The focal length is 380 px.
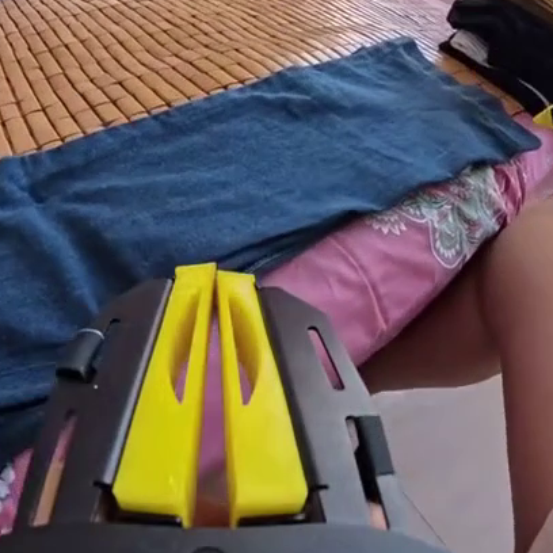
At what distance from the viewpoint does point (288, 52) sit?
560mm

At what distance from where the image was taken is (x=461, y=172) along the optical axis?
0.451m

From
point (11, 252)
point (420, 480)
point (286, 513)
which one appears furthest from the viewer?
point (420, 480)

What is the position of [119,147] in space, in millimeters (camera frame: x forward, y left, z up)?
(352, 157, 132)

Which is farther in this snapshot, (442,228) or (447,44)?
(447,44)

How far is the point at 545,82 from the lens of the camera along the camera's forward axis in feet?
1.925

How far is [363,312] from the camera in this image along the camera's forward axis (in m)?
0.338

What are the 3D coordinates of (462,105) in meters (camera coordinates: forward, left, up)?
(0.534, -0.301, 0.264)

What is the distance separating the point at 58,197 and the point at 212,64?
0.329 meters

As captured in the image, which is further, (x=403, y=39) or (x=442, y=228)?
(x=403, y=39)

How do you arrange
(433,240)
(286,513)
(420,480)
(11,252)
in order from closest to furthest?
(286,513) → (11,252) → (433,240) → (420,480)

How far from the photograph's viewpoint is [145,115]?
16.12 inches

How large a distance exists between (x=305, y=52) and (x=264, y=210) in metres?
0.402

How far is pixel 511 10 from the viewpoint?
540 mm

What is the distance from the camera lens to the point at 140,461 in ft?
0.210

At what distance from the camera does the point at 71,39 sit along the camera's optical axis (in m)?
0.511

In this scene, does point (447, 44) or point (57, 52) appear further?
point (447, 44)

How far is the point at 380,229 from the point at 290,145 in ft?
0.433

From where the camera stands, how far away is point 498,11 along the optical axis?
56.1cm

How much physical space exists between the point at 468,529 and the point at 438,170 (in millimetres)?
861

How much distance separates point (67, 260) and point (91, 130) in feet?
0.659

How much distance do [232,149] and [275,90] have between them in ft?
0.441

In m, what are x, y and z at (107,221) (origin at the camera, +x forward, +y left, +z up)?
(0.293, 0.139, 0.045)
